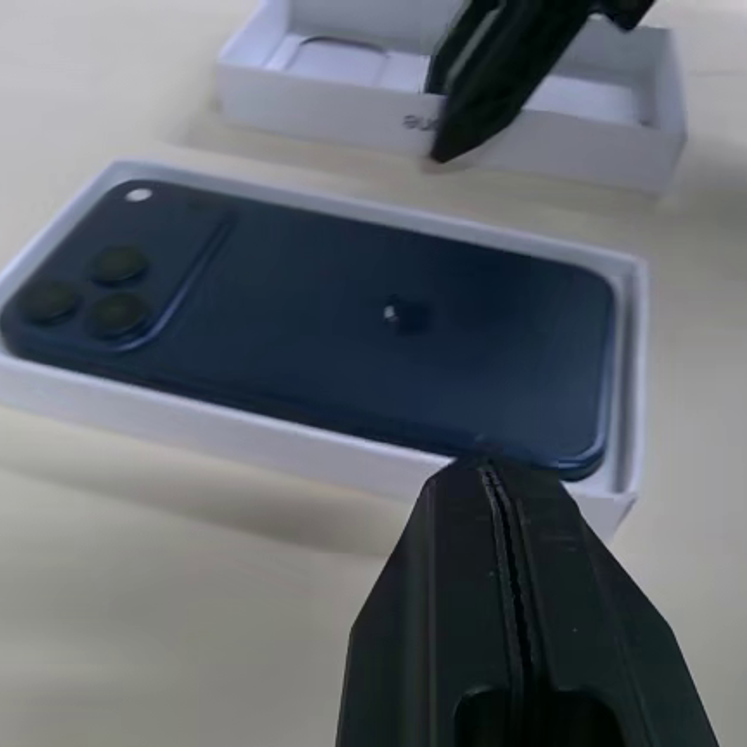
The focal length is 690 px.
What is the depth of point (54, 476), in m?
0.161
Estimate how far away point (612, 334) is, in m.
0.190
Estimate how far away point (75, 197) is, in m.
0.201
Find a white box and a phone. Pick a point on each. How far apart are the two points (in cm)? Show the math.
White box: pixel (218, 431), depth ≈ 16.1 cm
Phone: pixel (379, 332), depth ≈ 17.8 cm
Difference in the image plane ≈ 4.5 cm
Depth difference = 17.8 - 16.1 = 1.7 cm
Distance = sqrt(difference in the image plane^2 + depth difference^2) = sqrt(4.5^2 + 1.7^2) = 4.8 cm
